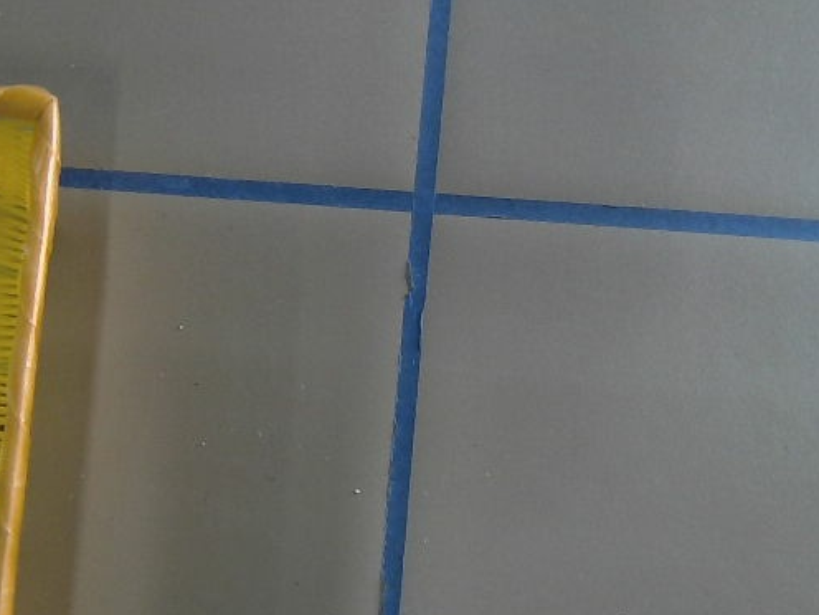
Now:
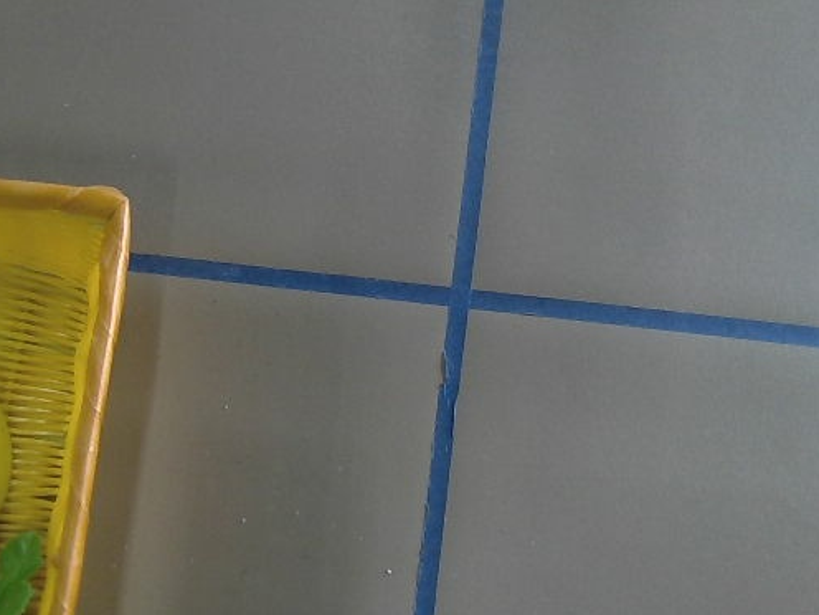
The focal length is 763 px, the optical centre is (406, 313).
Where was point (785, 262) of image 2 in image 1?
[769, 151]
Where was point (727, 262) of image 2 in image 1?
[707, 153]
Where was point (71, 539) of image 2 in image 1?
[12, 461]
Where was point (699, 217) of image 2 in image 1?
[677, 106]
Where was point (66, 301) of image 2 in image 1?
[5, 220]
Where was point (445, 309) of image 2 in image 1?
[407, 216]
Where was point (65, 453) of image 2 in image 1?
[8, 379]
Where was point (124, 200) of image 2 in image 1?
[52, 99]
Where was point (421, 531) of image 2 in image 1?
[390, 449]
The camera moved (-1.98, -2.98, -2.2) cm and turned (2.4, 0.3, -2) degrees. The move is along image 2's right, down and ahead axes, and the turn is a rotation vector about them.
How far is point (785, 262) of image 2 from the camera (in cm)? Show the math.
Match in image 1: (769, 151)
Lens distortion: small
Corrected for the turn = (769, 151) rotated by (-2.4, -0.3, 2) degrees = (766, 197)
Shift in y = 197 - 262 = -65 px
Pixels from centre = 197 - 313 = -116 px
Depth = (focal length · move down - pixels from centre · move ahead) / shift = (763 · (-2.98) - (-116) · (-2.2)) / (-65) = (-2273.74 - 255.2) / (-65) = -2528.94 / (-65) = 38.9 cm
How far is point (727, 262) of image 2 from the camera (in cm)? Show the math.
Match in image 1: (707, 153)
Lens distortion: small
Corrected for the turn = (707, 153) rotated by (-2.4, -0.3, 2) degrees = (705, 197)
Shift in y = 197 - 262 = -65 px
Pixels from centre = 197 - 313 = -116 px
Depth = (focal length · move down - pixels from centre · move ahead) / shift = (763 · (-2.98) - (-116) · (-2.2)) / (-65) = (-2273.74 - 255.2) / (-65) = -2528.94 / (-65) = 38.9 cm
